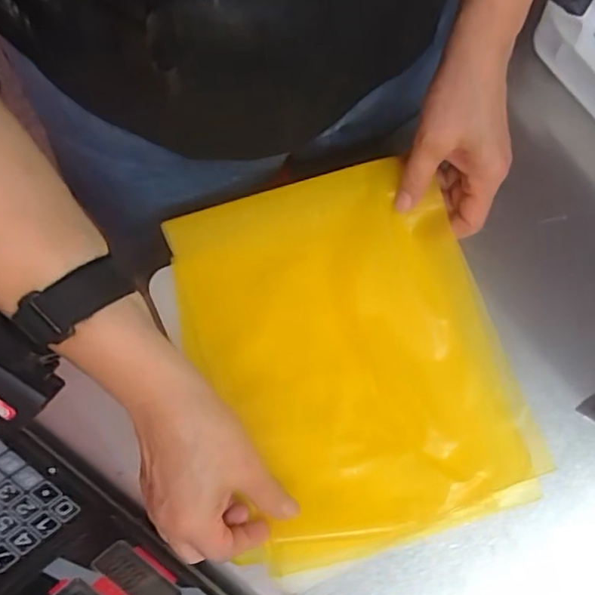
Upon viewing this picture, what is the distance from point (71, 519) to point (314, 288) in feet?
0.775

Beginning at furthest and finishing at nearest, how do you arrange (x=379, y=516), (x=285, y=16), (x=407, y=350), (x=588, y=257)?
(x=588, y=257) → (x=407, y=350) → (x=379, y=516) → (x=285, y=16)

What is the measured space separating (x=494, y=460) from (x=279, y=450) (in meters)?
0.158

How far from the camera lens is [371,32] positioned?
36.8cm

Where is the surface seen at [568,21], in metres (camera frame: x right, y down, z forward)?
(0.228, -0.225, 0.484)

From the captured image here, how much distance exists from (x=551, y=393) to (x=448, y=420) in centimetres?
11.8

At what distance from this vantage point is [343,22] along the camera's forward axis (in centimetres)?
35.0

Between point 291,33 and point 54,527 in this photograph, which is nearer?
point 291,33

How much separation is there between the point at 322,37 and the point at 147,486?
0.282m

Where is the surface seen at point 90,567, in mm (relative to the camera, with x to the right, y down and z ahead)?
(-135, 179, 365)

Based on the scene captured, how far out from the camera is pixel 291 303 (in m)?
0.429

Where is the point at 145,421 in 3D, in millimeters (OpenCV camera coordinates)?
(-85, 73, 325)

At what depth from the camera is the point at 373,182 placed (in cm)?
44.3

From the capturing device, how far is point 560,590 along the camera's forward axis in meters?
0.384

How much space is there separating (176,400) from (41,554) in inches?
6.12

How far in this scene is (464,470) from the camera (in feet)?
1.238

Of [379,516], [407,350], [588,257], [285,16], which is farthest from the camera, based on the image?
[588,257]

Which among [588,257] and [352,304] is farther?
[588,257]

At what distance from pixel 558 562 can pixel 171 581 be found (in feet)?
0.975

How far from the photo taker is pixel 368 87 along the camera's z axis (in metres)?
0.416

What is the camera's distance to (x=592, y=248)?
0.475 m

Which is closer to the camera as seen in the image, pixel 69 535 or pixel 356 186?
pixel 69 535

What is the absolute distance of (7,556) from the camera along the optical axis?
1.180ft
